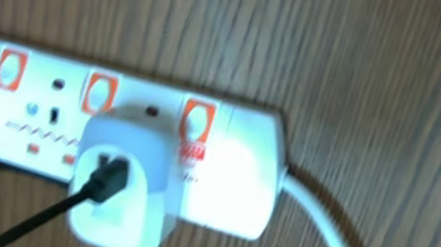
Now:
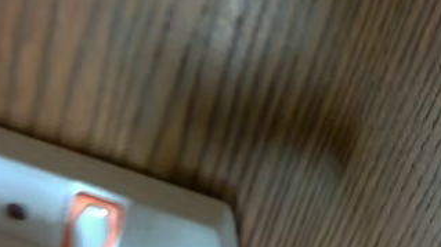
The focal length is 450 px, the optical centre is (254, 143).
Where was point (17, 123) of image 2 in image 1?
[145, 69]
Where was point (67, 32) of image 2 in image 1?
[180, 9]
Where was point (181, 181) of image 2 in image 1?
[248, 100]
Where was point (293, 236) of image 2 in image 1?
[319, 133]
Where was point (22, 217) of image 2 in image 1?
[155, 114]
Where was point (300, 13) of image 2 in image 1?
out of view
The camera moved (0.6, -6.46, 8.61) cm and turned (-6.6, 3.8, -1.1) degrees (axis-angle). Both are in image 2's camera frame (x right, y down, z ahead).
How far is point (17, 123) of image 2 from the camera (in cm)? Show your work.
Match in image 1: (145, 69)
Lens distortion: small
Corrected for the turn = (145, 69) rotated by (6.6, -3.8, 1.1) degrees = (111, 10)
Parallax in y = 10 - 123 = -113 px
Pixels from centre = 10 - 143 = -133 px
Depth = (focal length * move down - pixels from centre * move ahead) / parallax = (450 * (-6.46) - (-133) * 8.61) / (-113) = (-2907 - (-1145.13)) / (-113) = -1761.87 / (-113) = 15.6 cm
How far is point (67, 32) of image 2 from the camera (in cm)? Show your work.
Match in image 1: (180, 9)
Lens distortion: small
Corrected for the turn = (180, 9) rotated by (6.6, -3.8, 1.1) degrees = (148, -54)
Parallax in y = -54 - 32 = -86 px
Pixels from centre = -54 - 143 = -197 px
Depth = (focal length * move down - pixels from centre * move ahead) / parallax = (450 * (-6.46) - (-197) * 8.61) / (-86) = (-2907 - (-1696.17)) / (-86) = -1210.83 / (-86) = 14.1 cm
